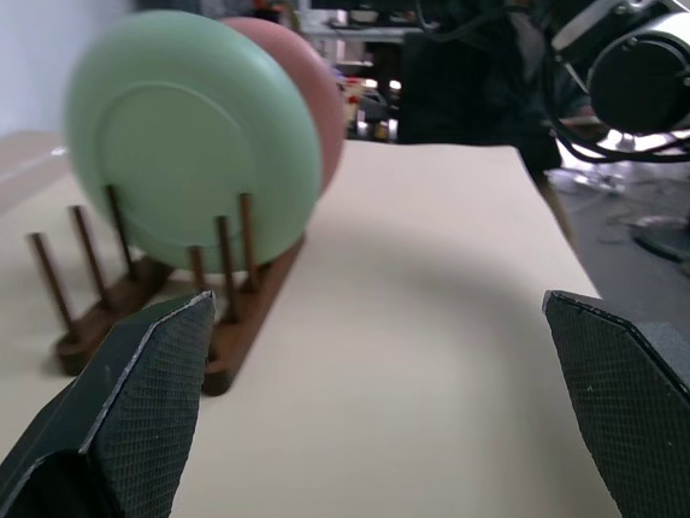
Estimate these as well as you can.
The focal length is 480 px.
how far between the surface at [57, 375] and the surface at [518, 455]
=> Around 11.1 inches
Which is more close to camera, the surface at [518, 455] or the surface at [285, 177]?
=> The surface at [518, 455]
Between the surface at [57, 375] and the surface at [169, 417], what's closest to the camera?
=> The surface at [169, 417]
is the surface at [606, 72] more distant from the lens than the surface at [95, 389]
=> Yes
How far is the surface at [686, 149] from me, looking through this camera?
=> Around 13.1 inches
